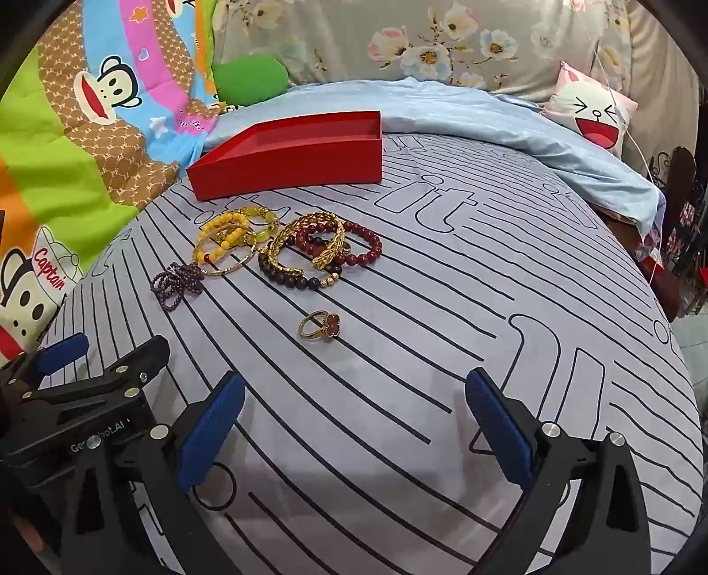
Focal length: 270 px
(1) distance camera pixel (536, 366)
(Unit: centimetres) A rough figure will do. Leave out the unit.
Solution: 13
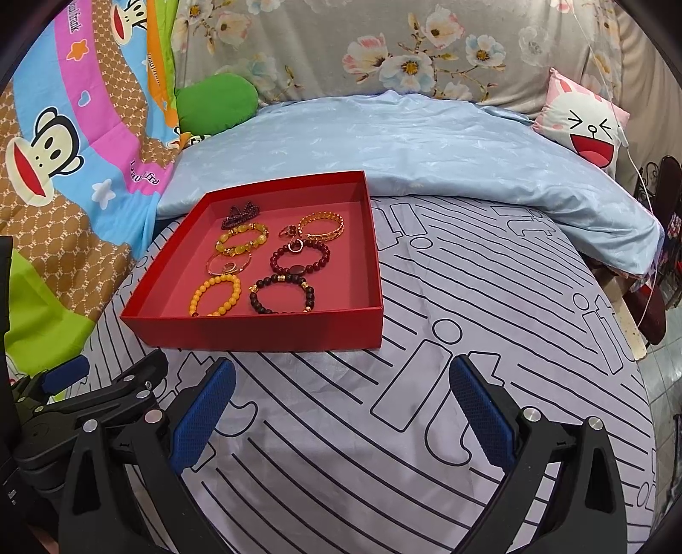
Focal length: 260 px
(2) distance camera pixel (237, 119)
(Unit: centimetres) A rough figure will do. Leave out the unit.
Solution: 78
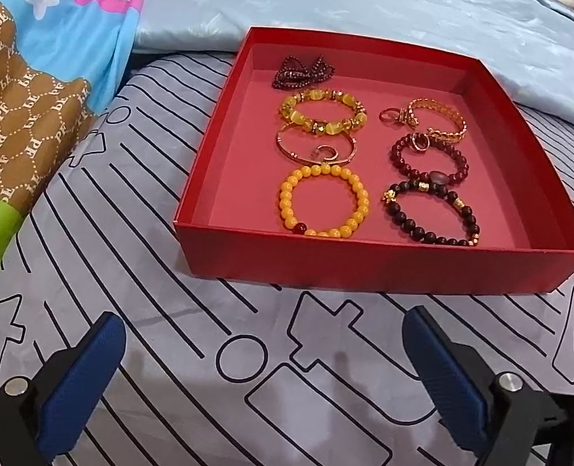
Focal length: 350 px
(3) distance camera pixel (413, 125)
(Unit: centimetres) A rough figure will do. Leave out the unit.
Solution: 28
